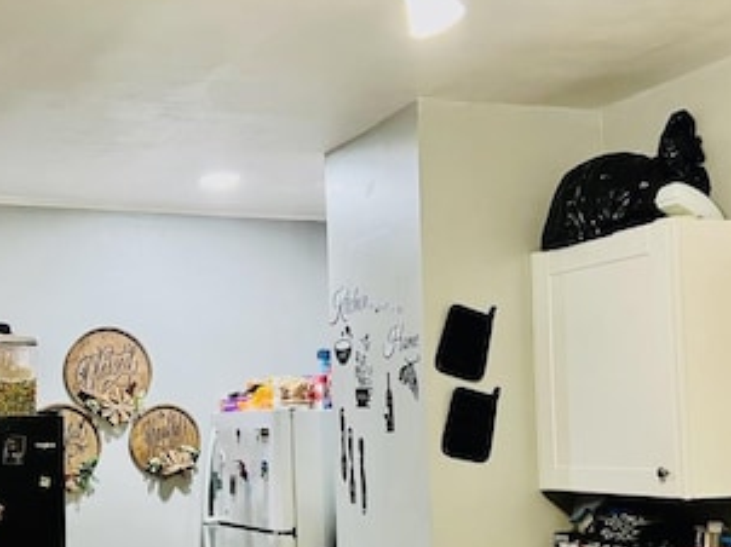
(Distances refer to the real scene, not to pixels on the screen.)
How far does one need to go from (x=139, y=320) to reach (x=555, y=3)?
2.52 m

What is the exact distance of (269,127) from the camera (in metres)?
3.52

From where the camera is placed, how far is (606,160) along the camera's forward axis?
320cm

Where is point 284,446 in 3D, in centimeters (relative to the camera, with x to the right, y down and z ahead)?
(-29, 62, 399)

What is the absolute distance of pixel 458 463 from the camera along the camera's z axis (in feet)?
10.7

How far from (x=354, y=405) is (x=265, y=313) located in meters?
1.34

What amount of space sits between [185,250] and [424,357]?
5.90ft

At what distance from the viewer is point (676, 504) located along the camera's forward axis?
325 cm

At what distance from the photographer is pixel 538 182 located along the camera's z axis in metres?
3.49

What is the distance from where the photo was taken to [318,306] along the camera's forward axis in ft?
16.5

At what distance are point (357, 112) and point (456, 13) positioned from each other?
164 centimetres

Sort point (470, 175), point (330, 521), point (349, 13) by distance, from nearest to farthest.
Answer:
point (349, 13), point (470, 175), point (330, 521)

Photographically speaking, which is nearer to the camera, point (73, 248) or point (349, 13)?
point (349, 13)

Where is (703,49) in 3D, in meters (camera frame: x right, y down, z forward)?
(0.85, -0.56, 3.08)

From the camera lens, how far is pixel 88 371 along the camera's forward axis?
4469 millimetres

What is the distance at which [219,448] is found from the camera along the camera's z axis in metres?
4.43

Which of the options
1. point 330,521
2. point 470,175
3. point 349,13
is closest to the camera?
point 349,13

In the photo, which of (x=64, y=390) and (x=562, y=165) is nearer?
(x=562, y=165)

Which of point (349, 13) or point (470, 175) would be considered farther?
point (470, 175)

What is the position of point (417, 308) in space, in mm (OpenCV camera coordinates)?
(146, 104, 3306)

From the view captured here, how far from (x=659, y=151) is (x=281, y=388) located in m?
1.65

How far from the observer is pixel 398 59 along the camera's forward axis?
2956mm

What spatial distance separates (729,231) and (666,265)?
0.20 metres
